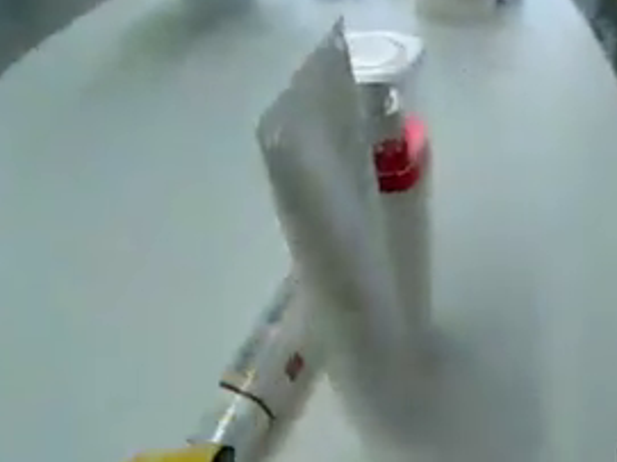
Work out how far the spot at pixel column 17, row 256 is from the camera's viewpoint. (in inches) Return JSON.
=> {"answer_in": 15.6}
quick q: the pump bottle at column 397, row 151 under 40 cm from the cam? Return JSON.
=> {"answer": true}
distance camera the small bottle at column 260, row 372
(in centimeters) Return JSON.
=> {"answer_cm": 23.6}
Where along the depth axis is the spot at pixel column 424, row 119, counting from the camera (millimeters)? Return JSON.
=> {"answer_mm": 426}
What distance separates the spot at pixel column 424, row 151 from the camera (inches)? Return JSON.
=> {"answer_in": 7.2}
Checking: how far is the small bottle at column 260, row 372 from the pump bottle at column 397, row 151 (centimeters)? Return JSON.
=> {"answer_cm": 13.1}
